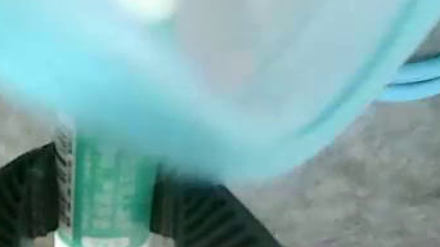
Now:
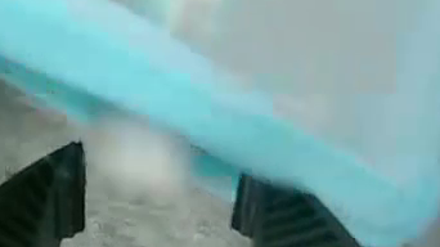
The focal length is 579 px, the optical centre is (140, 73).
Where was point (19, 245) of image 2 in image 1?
on the gripper
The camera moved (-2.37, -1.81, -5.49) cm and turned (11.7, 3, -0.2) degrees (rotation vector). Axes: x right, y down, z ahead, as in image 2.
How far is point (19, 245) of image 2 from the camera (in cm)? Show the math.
In image 1: it moves with the camera, so can't triangulate
Depth by eye: about 9.9 cm
